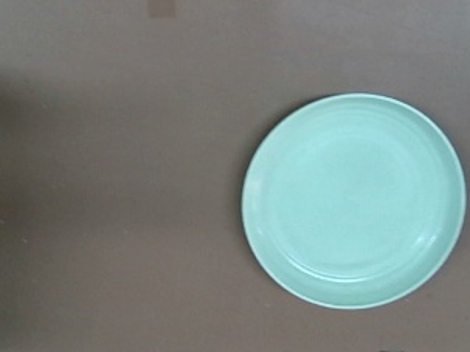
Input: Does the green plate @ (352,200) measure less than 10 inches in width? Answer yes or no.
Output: yes
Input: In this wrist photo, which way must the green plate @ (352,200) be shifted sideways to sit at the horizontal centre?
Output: left
